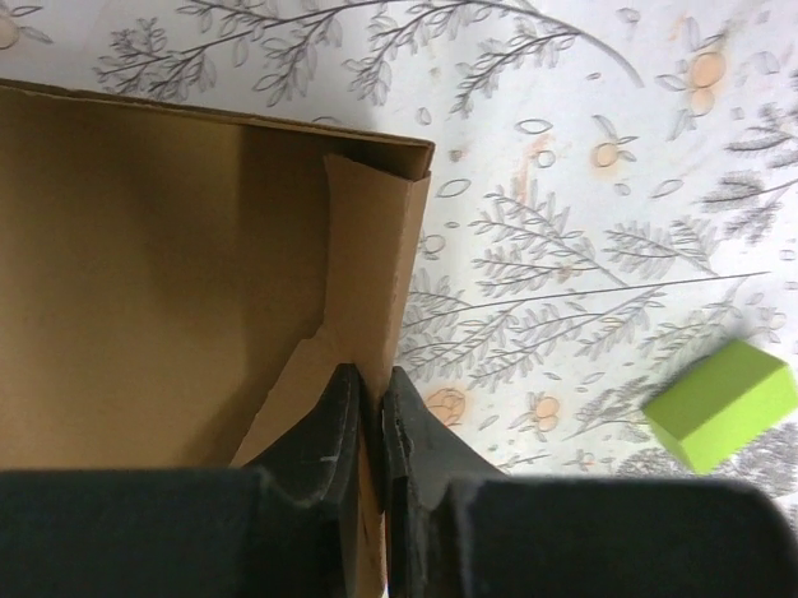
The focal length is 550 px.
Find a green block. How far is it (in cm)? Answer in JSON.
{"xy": [734, 395], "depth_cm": 21.0}
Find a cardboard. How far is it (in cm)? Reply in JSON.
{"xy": [123, 264], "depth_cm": 15.7}
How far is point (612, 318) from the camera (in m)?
0.210
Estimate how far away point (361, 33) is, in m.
0.153
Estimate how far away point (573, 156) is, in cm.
18.2
